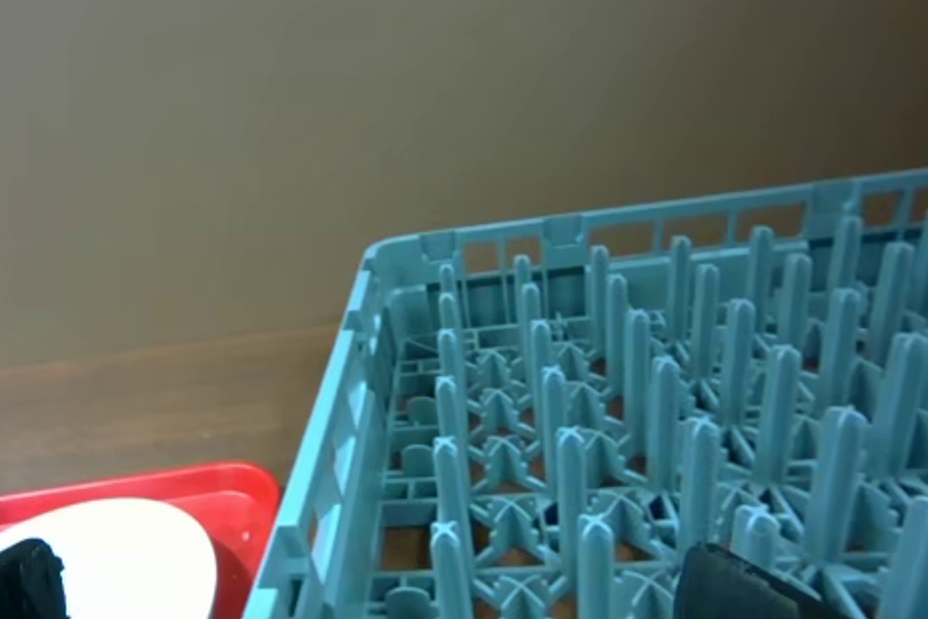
i need the depth for the red tray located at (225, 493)
[centimetres]
About 42.1 centimetres.
What side-to-side motion aligns the claw with the red tray (centimetres)?
Looks like 9.5 centimetres to the left.
